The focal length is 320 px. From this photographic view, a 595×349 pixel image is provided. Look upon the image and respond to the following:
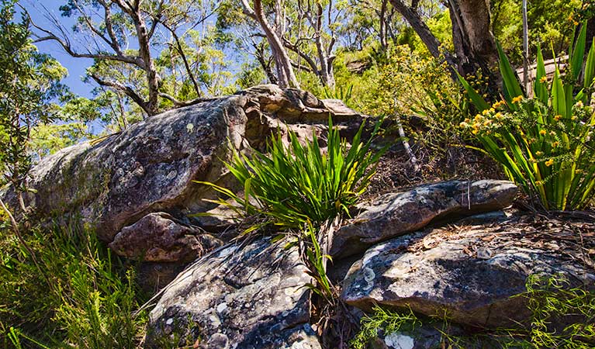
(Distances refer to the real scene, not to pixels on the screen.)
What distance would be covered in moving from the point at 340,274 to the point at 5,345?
2140 millimetres

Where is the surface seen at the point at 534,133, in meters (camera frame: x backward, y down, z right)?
(-2.09, -0.27, 1.55)

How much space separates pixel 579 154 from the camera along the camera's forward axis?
185 centimetres

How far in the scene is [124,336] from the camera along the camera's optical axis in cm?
201

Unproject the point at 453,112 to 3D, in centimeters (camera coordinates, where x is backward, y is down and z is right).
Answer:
(-294, -58, 144)

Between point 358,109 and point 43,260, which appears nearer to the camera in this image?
point 43,260

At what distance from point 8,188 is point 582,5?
19.0ft

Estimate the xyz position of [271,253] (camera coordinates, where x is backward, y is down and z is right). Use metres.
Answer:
(-2.27, 0.57, -0.18)

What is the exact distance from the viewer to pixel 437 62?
3.38m

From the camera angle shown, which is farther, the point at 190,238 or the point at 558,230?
the point at 190,238

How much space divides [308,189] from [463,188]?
3.39ft

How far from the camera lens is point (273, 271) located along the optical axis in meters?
2.12

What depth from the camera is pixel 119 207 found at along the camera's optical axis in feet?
9.28

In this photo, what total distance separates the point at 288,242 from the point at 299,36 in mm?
14926

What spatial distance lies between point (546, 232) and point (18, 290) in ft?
11.6

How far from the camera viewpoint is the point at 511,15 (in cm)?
1318

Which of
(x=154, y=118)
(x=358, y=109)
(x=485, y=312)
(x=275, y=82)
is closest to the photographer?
(x=485, y=312)

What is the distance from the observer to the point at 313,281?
1.96 m

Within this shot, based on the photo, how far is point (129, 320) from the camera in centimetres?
195

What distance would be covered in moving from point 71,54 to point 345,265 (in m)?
11.9

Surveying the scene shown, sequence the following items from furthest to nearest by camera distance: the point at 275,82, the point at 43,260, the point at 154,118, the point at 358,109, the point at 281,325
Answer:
the point at 275,82
the point at 358,109
the point at 154,118
the point at 43,260
the point at 281,325

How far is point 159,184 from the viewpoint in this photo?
284 cm

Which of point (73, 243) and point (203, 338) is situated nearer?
point (203, 338)
